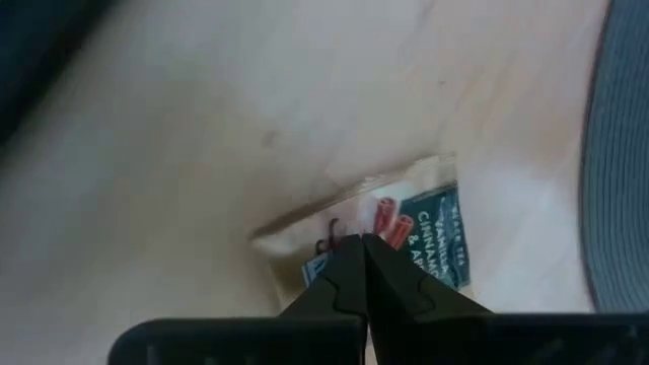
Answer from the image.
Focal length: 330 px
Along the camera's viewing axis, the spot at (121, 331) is 0.08 m out.
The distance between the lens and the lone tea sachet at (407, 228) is 0.11 m.
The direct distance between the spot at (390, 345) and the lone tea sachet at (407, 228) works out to 0.04 m.
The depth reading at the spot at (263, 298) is 0.09 m.
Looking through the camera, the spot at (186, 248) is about 0.08 m away.
